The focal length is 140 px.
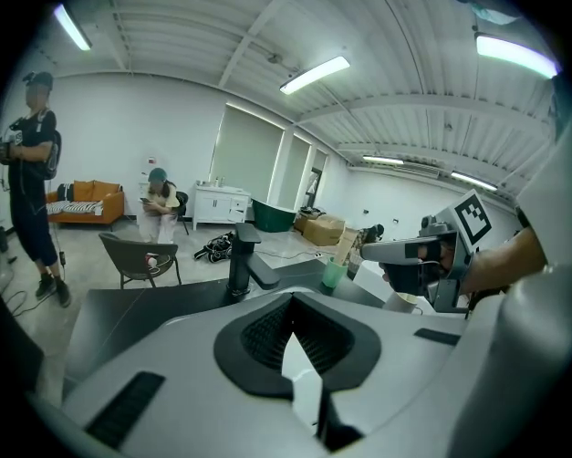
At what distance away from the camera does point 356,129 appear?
2.630 meters

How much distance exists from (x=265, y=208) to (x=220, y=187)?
1.032 meters

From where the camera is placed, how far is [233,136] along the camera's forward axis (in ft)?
8.078

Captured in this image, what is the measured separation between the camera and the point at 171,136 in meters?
1.735

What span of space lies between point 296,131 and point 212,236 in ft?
10.827

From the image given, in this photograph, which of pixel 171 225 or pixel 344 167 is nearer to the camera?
pixel 171 225

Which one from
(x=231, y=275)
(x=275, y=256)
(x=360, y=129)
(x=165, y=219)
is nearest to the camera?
(x=231, y=275)

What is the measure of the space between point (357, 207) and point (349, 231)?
5013 millimetres

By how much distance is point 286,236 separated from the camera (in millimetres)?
3093

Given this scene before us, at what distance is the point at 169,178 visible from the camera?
6.546ft

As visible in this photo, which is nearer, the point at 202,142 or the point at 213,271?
the point at 213,271

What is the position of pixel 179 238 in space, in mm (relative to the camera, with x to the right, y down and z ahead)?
(-1635, 154, 1814)

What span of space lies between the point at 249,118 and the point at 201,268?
3080mm

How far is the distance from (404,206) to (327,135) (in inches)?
128.82

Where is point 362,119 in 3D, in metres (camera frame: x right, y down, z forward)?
(1.588, -2.264, 2.176)

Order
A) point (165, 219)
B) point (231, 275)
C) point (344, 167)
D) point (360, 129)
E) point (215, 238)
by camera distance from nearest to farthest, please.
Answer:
1. point (231, 275)
2. point (165, 219)
3. point (215, 238)
4. point (360, 129)
5. point (344, 167)

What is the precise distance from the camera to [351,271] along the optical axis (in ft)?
6.575

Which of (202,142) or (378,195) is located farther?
(378,195)

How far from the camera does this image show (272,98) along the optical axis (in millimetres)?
2222

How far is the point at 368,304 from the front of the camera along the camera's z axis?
403 mm

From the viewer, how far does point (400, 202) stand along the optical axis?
11.871 feet

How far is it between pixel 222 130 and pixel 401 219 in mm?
5424

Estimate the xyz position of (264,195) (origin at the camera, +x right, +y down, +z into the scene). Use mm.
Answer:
(-570, -866, 3496)
